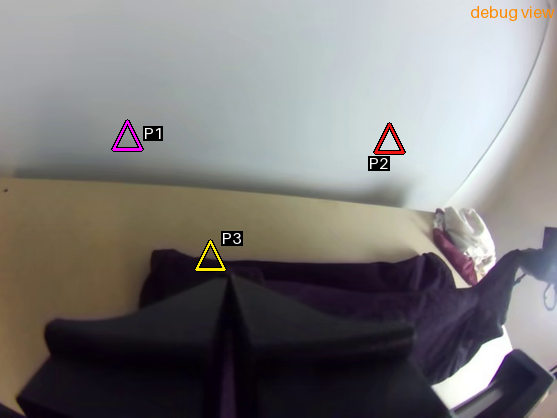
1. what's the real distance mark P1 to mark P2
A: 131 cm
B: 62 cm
B
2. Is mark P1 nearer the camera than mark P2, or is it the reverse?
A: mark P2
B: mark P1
B
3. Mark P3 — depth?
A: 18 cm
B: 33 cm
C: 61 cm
B
